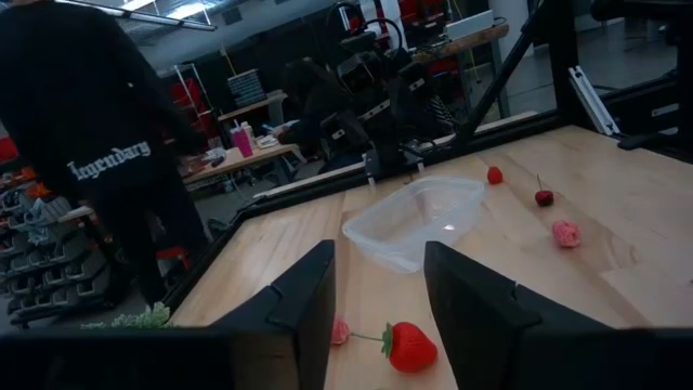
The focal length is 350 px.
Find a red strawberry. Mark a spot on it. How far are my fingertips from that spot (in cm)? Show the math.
Where the fingertips would meet: at (381, 259), depth ≈ 11.0 cm
Red strawberry: at (409, 351), depth ≈ 28.6 cm
Forward = object depth - fingertip depth = 28.6 - 11.0 = 17.6 cm
Right of the fingertips ≈ 4.0 cm
Down from the fingertips ≈ 10.6 cm
Total distance = √(forward² + right² + down²) = √(17.6² + 4.0² + 10.6²) = 20.9 cm
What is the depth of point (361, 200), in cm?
68.8
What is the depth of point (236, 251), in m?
0.659
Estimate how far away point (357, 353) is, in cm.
33.1
